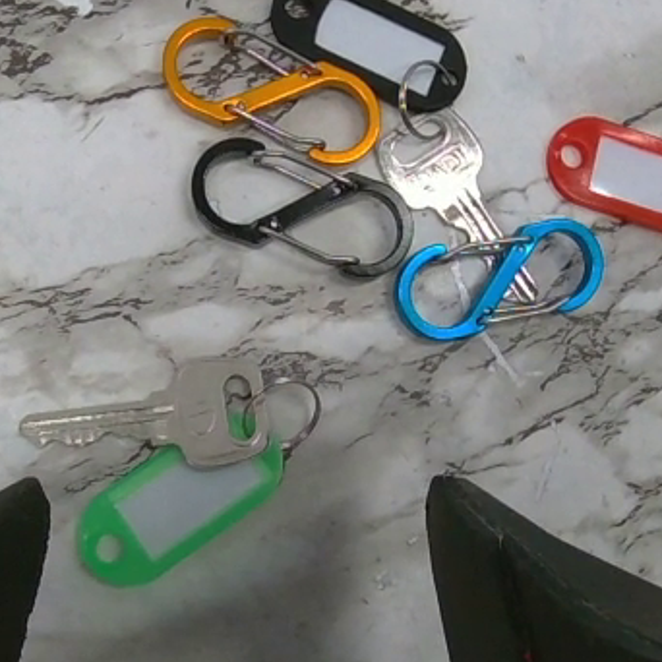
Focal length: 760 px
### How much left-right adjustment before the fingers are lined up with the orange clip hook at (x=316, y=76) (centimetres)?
Approximately 1.8 centimetres right.

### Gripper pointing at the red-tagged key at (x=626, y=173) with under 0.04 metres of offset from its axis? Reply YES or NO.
NO.

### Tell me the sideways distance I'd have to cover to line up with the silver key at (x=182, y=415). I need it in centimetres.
1.3 centimetres left, approximately.

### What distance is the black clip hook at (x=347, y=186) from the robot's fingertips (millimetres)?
About 74 millimetres.

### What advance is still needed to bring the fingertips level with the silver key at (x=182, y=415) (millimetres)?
Approx. 23 millimetres.

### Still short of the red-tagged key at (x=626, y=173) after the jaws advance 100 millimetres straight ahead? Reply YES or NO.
NO.

